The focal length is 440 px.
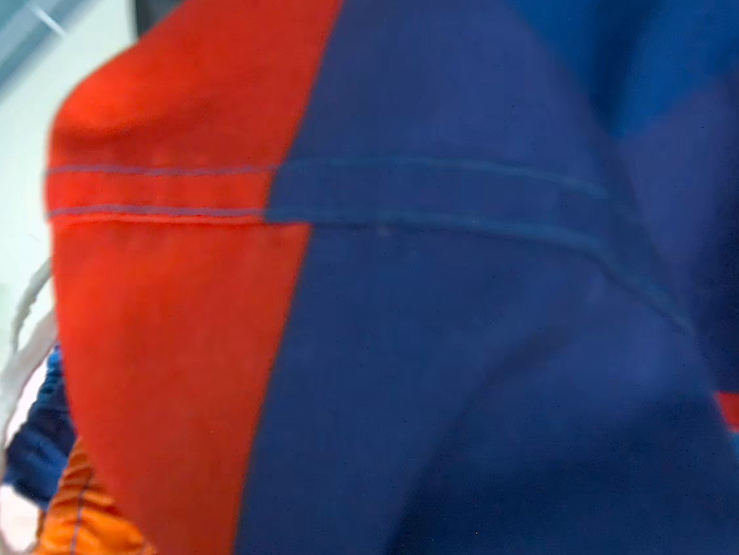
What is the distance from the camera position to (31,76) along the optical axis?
0.33 metres

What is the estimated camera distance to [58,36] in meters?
0.34

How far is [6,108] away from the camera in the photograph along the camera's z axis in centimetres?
33.3

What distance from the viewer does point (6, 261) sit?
0.31 meters

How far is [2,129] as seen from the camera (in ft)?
1.08

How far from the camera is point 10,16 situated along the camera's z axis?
12.26 inches

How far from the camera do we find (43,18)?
1.070 ft
